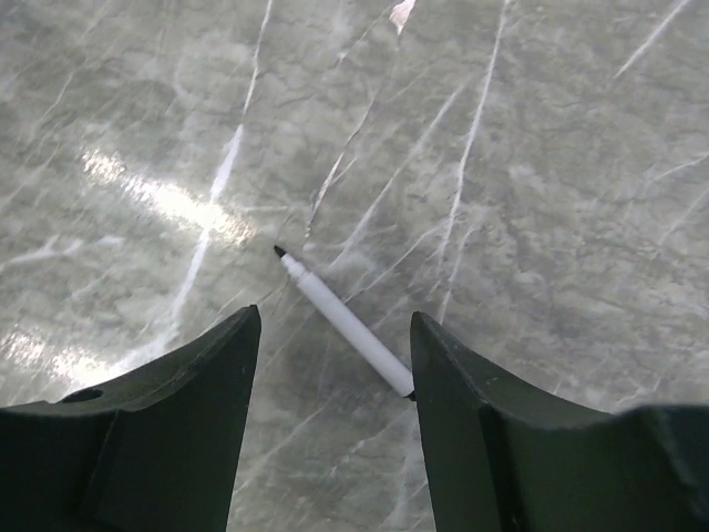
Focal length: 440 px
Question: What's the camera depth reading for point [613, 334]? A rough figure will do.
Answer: 0.21 metres.

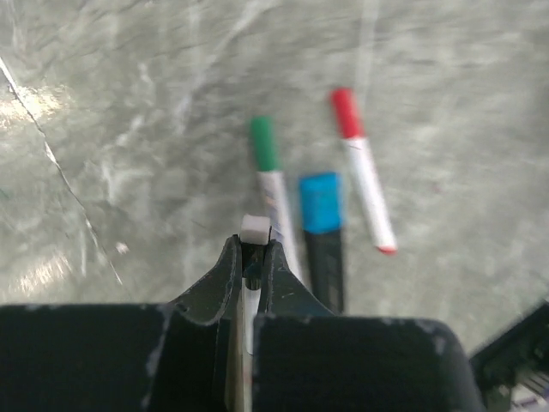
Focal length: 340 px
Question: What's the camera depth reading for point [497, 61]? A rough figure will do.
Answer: 0.26 metres.

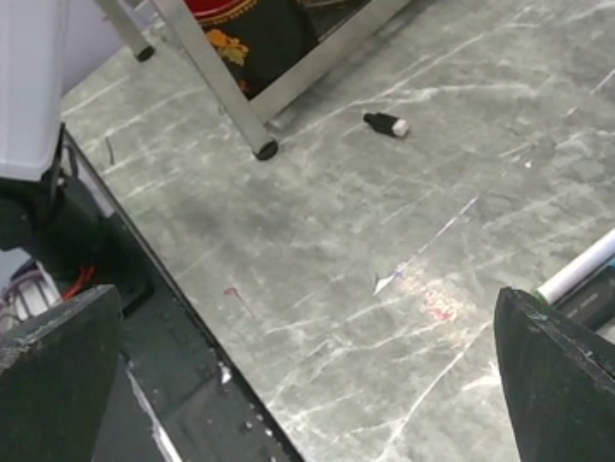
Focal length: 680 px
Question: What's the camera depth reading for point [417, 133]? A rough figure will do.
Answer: 0.55 metres.

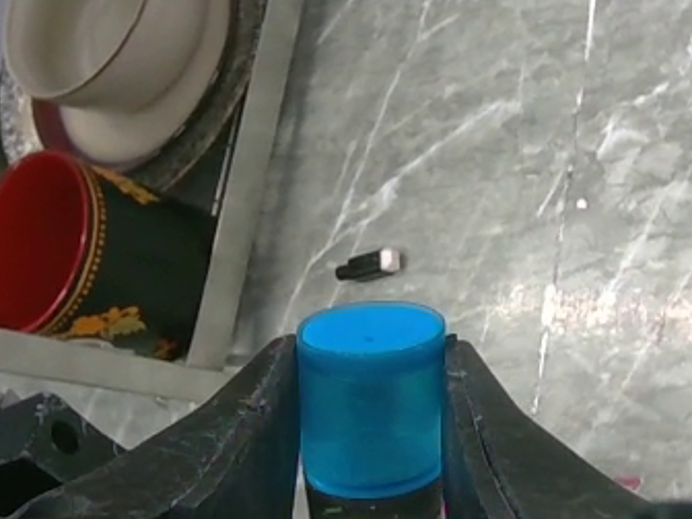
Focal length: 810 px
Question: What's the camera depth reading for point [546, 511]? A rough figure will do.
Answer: 0.07 metres.

